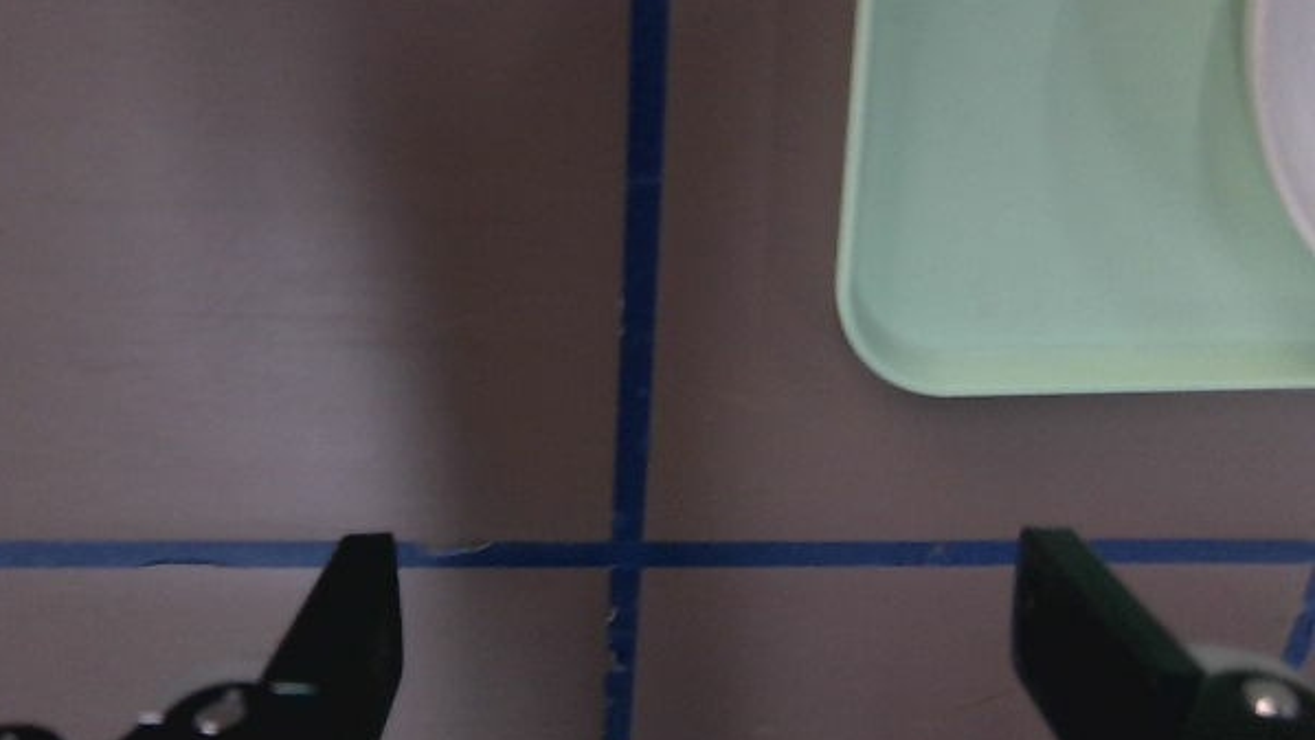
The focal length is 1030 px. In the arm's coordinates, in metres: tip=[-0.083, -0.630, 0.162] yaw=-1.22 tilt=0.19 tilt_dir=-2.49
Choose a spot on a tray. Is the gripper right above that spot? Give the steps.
Tray: pixel (1063, 220)
Where the gripper would land: (650, 244)
Offset right in the picture: about 0.123 m
Offset up in the picture: about 0.003 m
Picture right, in the arm's axes = (cos(yaw), sin(yaw)) = (cos(-1.22), sin(-1.22)) = (0.344, -0.939)
Picture up, in the arm's axes = (-sin(yaw), cos(yaw)) = (0.939, 0.344)
Move = offset right * picture right + offset up * picture up = 0.123 * (0.344, -0.939) + 0.003 * (0.939, 0.344) = (0.045, -0.114) m
Target = tip + move = (-0.083, -0.630) + (0.045, -0.114) = (-0.038, -0.744) m
Distance to move = sqrt(0.045^2 + (-0.114)^2) = 0.123 m
Lined up (within 0.02 m)? 0.123 >= 0.02, so no
